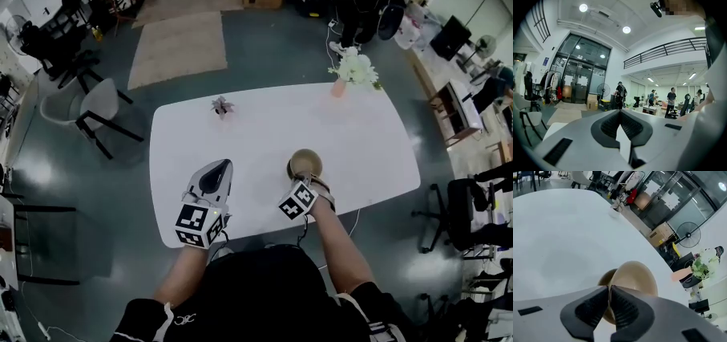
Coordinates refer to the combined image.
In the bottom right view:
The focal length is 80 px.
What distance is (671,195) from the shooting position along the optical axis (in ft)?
6.871

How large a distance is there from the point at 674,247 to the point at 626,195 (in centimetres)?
267.9

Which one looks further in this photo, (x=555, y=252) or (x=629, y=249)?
(x=629, y=249)

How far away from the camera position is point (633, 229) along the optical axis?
44.8 cm

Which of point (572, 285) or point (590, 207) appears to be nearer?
point (572, 285)

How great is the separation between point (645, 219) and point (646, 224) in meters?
0.231

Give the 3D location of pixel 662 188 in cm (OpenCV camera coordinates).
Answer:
(175.7, -256.4, 211.7)

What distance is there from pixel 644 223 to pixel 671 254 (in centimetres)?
184.4

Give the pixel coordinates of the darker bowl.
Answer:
(603, 278)

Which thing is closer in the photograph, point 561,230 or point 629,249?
point 561,230

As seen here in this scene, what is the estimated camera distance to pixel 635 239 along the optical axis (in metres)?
0.404

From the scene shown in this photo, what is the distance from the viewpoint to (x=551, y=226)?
0.173 meters

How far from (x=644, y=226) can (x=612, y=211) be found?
3.095 m

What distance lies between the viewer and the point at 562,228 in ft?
0.642

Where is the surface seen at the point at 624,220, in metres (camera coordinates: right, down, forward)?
(0.031, -0.227, 0.448)

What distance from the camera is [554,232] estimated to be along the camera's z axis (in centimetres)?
17.4

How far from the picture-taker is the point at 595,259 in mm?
224

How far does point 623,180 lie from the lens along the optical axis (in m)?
2.187

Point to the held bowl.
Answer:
(635, 275)
